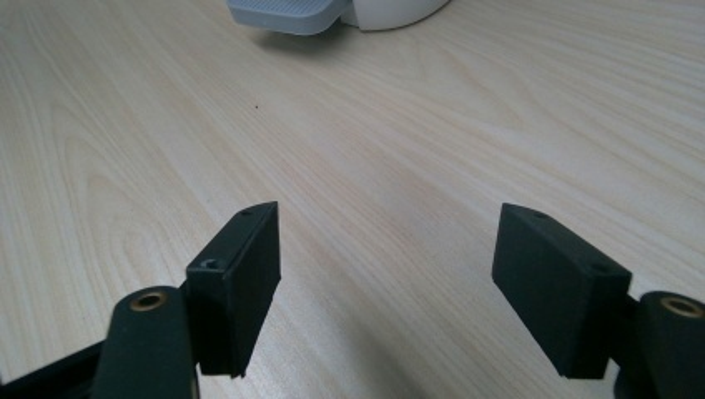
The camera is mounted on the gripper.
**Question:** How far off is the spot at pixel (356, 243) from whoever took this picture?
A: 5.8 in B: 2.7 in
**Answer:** A: 5.8 in

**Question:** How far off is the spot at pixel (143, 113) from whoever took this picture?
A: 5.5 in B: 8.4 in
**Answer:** B: 8.4 in

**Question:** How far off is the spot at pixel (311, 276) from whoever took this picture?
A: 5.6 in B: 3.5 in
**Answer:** A: 5.6 in

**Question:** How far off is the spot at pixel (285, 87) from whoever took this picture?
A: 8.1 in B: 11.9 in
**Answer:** A: 8.1 in

